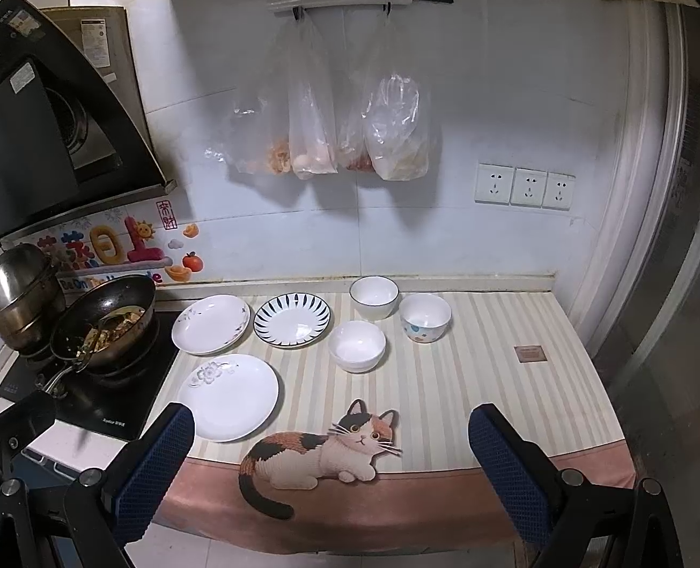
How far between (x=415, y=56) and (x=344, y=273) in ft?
1.784

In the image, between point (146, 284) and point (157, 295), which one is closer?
point (146, 284)

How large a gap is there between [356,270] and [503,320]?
0.387 m

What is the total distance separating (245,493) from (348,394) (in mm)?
271

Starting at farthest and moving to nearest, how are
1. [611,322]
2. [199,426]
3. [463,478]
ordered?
1. [611,322]
2. [199,426]
3. [463,478]

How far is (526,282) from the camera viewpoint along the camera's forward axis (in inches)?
32.08

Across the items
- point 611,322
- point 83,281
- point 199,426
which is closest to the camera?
point 199,426

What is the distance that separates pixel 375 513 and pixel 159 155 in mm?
842

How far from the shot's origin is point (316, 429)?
0.549 meters

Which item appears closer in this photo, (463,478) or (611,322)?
(463,478)

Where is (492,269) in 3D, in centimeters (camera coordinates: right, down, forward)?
(37.3, -4.2, 81.1)

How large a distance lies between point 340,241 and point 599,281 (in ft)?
2.143

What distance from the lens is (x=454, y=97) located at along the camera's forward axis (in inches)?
22.28

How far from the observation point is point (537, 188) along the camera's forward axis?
2.176ft

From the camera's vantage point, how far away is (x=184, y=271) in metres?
0.842

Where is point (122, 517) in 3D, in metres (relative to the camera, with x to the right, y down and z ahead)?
(-0.060, 0.061, 0.056)

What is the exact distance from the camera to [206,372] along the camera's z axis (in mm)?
647

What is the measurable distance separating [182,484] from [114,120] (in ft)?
2.216

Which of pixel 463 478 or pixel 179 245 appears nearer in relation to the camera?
pixel 463 478

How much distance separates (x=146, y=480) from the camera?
72 millimetres

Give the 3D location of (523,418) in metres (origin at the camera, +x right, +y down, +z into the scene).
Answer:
(0.336, 0.248, 0.534)

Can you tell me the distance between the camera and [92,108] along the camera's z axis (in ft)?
1.318

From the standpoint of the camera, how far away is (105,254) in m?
0.796
